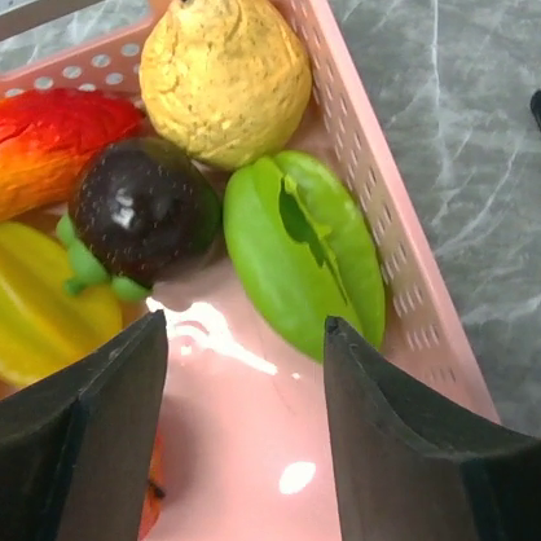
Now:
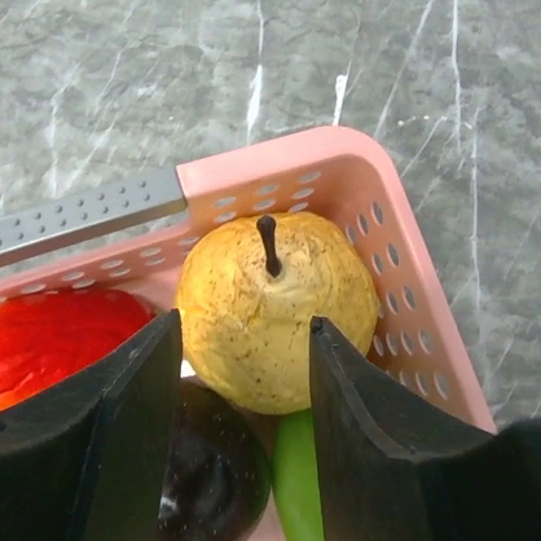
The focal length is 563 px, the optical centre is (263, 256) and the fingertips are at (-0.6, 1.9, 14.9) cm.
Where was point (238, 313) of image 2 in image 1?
[168, 46]
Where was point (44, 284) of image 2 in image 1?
[51, 78]
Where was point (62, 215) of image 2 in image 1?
out of view
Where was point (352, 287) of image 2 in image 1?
[266, 30]
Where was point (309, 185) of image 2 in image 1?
out of view
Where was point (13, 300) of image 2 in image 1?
[30, 93]
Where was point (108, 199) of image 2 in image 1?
out of view
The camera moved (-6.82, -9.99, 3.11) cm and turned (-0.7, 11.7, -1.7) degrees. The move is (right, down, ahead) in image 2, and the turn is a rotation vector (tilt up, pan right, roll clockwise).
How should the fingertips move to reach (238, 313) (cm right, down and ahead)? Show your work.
In image 1: (168, 46)
Lens distortion: small
Without the rotation = (168, 46) rotated by (0.7, -11.7, 1.7) degrees = (50, 21)
Parallax in y = 21 − 313 = -292 px
Pixels from centre = 21 − 256 = -235 px
Depth = (focal length × move down − pixels from centre × move ahead) / parallax = (563 × (-9.99) − (-235) × 3.11) / (-292) = (-5624.37 − (-730.85)) / (-292) = -4893.52 / (-292) = 16.8 cm
Right of the camera = (x − centre x) × depth / focal length = (238 − 263) × 16.8 / 563 = -0.7 cm
Down from the camera = (y − centre y) × depth / focal length = (313 − 256) × 16.8 / 563 = 1.7 cm
From the fingertips = (right, down, depth) − fingertips = (-0.7, 1.7, 16.8) − (-0.6, 1.9, 14.9) = (-0.1, -0.2, 1.9) cm
Between the fingers? maybe
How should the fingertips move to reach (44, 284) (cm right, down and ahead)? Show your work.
In image 1: (51, 78)
Lens distortion: small
Without the rotation = (51, 78) rotated by (0.7, -11.7, 1.7) degrees = (-88, 42)
Parallax in y = 42 − 284 = -242 px
Pixels from centre = 42 − 256 = -214 px
Depth = (focal length × move down − pixels from centre × move ahead) / parallax = (563 × (-9.99) − (-214) × 3.11) / (-242) = (-5624.37 − (-665.54)) / (-242) = -4958.83 / (-242) = 20.5 cm
Right of the camera = (x − centre x) × depth / focal length = (44 − 263) × 20.5 / 563 = -8.0 cm
Down from the camera = (y − centre y) × depth / focal length = (284 − 256) × 20.5 / 563 = 1.0 cm
From the fingertips = (right, down, depth) − fingertips = (-8.0, 1.0, 20.5) − (-0.6, 1.9, 14.9) = (-7.4, -0.9, 5.6) cm
Between the fingers? no
